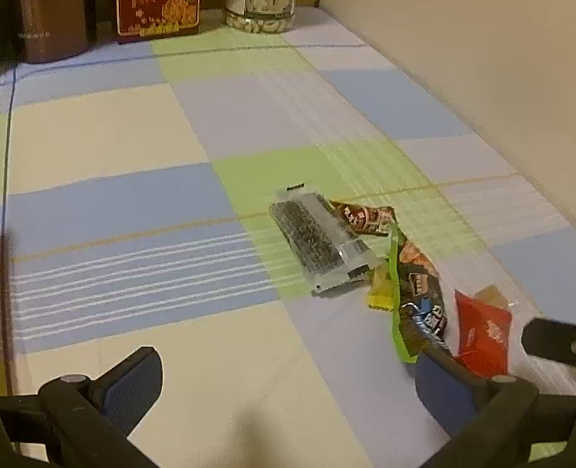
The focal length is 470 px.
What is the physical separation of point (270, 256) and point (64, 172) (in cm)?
18.5

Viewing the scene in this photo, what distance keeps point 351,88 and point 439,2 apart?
0.153 meters

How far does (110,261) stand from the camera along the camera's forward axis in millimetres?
294

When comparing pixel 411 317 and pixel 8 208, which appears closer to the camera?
pixel 411 317

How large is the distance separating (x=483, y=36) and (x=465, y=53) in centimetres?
3.2

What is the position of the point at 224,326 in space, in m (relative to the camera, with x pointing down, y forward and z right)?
(0.054, 0.271, -0.037)

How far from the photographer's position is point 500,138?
45.9 cm

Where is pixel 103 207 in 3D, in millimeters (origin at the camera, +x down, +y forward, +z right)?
(-20, 328, -136)

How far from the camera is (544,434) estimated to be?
81 mm

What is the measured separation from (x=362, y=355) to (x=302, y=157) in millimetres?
194

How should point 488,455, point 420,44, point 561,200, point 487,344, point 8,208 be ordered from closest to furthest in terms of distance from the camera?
point 488,455
point 487,344
point 8,208
point 561,200
point 420,44

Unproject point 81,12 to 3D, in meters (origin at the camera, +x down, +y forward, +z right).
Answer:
(-0.262, 0.476, -0.244)

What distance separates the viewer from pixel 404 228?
1.163ft

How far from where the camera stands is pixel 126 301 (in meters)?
0.274

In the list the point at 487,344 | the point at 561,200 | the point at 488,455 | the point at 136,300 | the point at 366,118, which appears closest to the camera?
the point at 488,455

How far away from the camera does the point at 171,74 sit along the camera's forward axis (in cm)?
48.2

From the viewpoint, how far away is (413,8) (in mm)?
527

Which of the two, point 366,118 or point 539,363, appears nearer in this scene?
point 539,363

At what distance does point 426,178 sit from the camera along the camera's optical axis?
1.334 ft

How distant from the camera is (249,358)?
0.849ft

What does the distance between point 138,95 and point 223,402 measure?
330 millimetres

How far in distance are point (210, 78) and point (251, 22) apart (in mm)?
152

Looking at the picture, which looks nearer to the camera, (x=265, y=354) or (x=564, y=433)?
(x=564, y=433)
